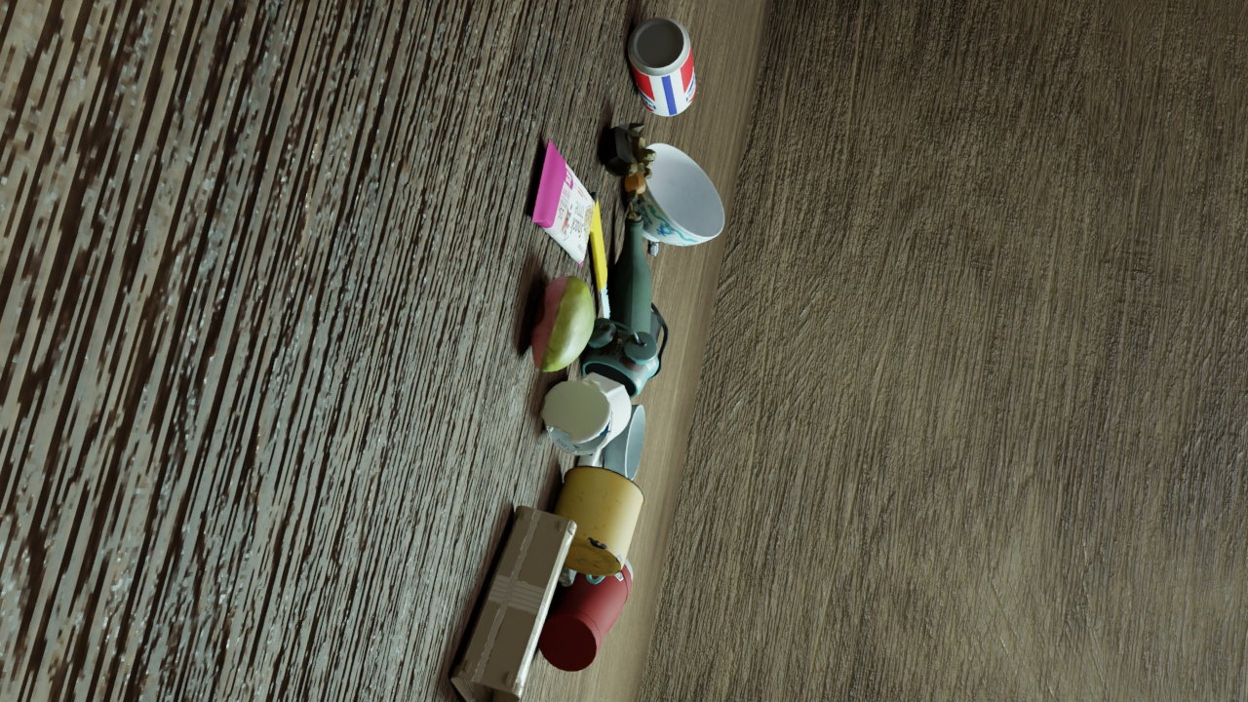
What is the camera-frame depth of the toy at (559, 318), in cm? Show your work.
Edge pixels: (577, 277), (549, 372)
Actual span parallel to the image plane ≈ 9.2 cm
Apparent span = √((577 − 549)² + (372 − 277)²) = 99 px
Focal length ≈ 890 px
Depth = focal length × actual span ÷ apparent span = 890 × 9.2 ÷ 99 = 82.7 cm
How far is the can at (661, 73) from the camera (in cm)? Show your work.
Edge pixels: (655, 17), (670, 116)
Actual span parallel to the image plane ≈ 11.7 cm
Apparent span = √((670 − 655)² + (116 − 17)²) = 100 px
Depth = focal length × actual span ÷ apparent span = 890 × 11.7 ÷ 100 = 104.1 cm
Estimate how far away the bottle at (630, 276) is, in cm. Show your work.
Edge pixels: (630, 218), (632, 331)
Actual span parallel to the image plane ≈ 14.4 cm
Apparent span = √((632 − 630)² + (331 − 218)²) = 113 px
Depth = focal length × actual span ÷ apparent span = 890 × 14.4 ÷ 113 = 113.4 cm
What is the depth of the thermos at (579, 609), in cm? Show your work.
Edge pixels: (626, 560), (564, 670)
Actual span parallel to the image plane ≈ 16.7 cm
Apparent span = √((626 − 564)² + (670 − 560)²) = 126 px
Depth = focal length × actual span ÷ apparent span = 890 × 16.7 ÷ 126 = 118.0 cm
